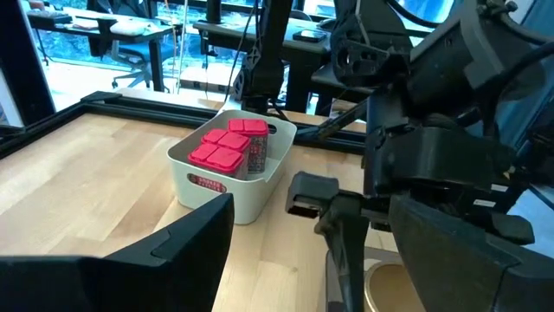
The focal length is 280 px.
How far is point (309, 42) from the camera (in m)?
0.886
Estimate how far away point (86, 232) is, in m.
0.341
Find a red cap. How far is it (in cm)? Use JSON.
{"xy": [248, 126], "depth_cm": 44.8}
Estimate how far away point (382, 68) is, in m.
0.235
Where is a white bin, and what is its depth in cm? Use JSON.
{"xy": [251, 191], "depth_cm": 34.8}
